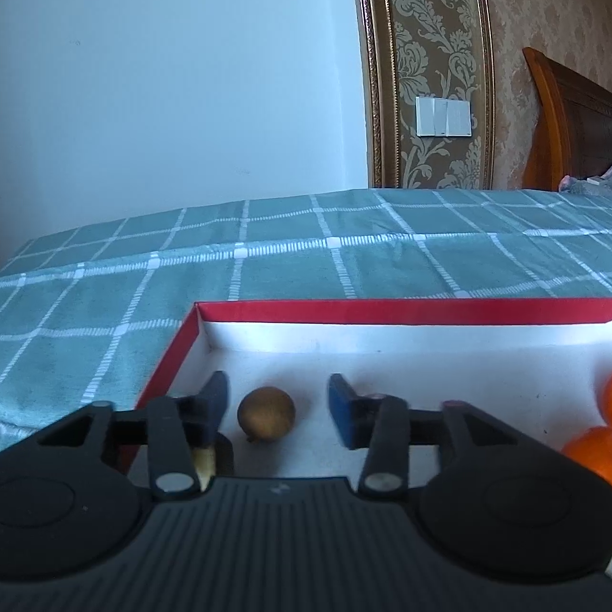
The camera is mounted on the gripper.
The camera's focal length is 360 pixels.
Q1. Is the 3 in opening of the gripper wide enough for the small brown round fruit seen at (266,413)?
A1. yes

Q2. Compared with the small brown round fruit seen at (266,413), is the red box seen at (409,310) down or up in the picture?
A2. up

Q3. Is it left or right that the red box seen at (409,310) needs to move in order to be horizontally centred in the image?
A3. left

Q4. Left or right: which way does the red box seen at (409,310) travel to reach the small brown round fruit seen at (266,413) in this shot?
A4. left

